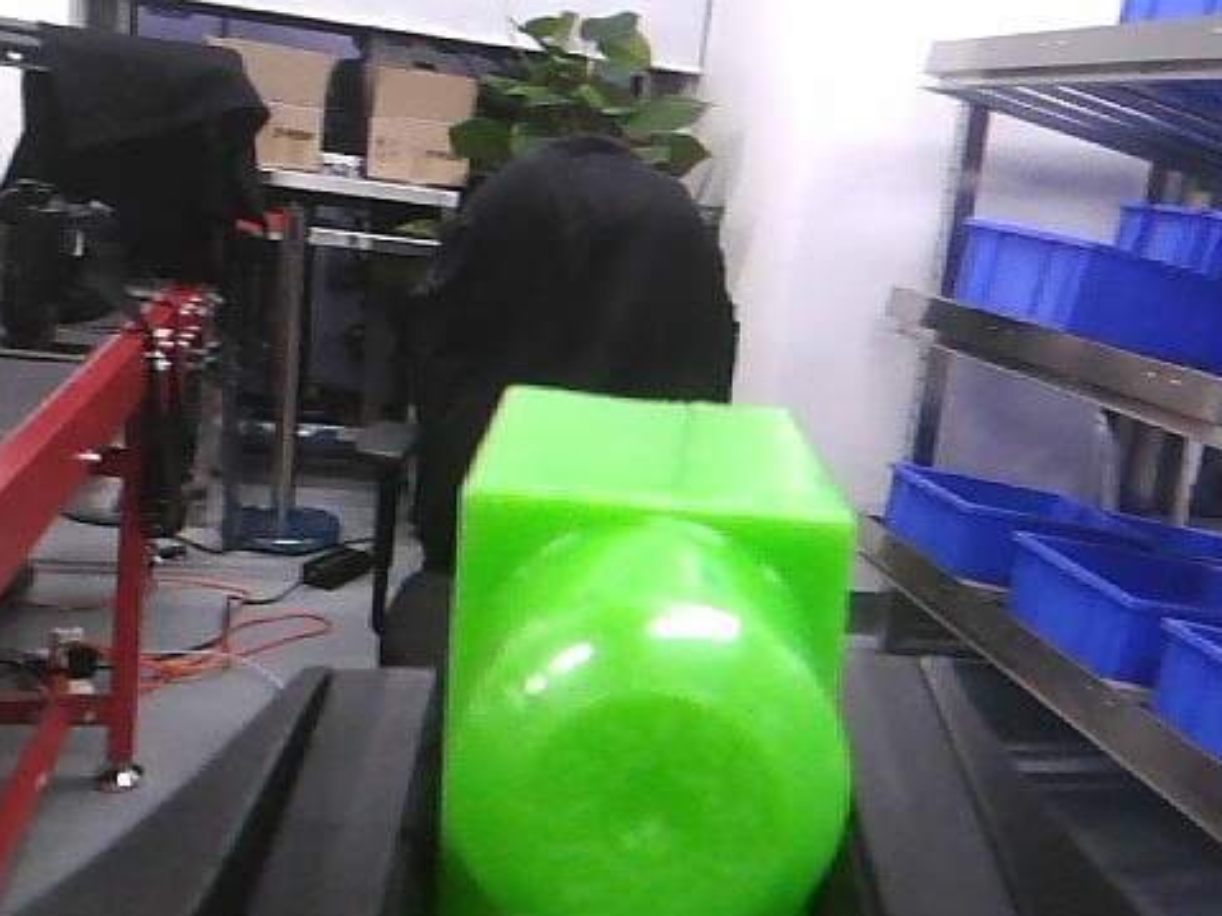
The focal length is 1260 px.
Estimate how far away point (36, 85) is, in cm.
215.9
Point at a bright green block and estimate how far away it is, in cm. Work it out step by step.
Location: (644, 600)
Edge pixels: (446, 720), (846, 738)
Size in the image = √((846 - 446)² + (738 - 720)²) = 400 px
Actual size ≈ 2.7 cm
Depth = focal length · actual size / size in the image = 1260 · 2.7 / 400 = 8.5 cm
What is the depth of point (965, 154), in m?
2.76
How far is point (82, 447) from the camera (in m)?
1.44
